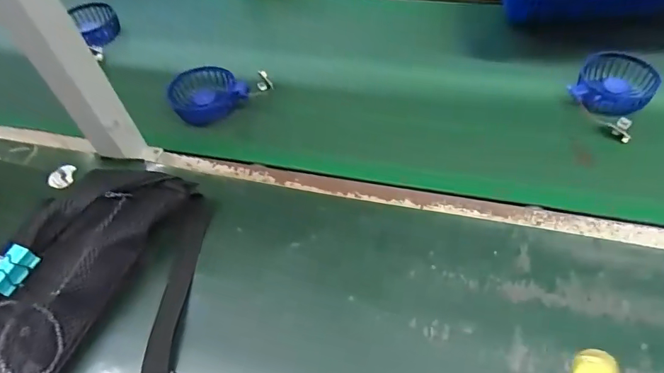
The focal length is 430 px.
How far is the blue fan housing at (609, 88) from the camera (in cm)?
53.1
